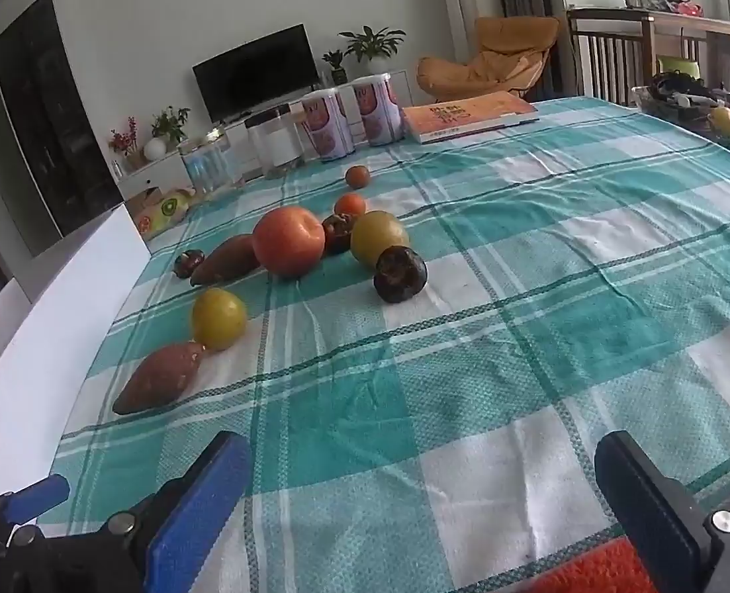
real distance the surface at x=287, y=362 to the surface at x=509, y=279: 17.4 cm
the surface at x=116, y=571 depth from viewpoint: 5.2 cm
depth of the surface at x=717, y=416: 14.7 cm
